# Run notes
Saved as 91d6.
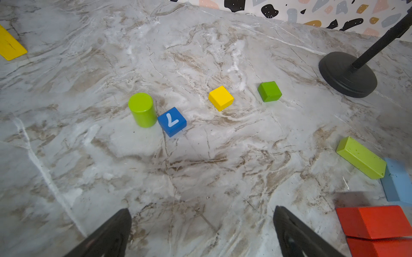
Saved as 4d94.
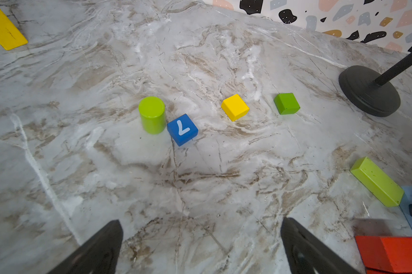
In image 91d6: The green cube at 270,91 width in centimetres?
3.4 centimeters

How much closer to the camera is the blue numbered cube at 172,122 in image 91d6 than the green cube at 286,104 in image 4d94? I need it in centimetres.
5.7 centimeters

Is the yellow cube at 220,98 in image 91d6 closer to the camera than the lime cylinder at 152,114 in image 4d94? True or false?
false

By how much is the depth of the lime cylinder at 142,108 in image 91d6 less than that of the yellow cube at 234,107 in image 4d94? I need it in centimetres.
5.9 centimeters

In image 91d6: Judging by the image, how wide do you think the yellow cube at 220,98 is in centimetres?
3.2 centimeters

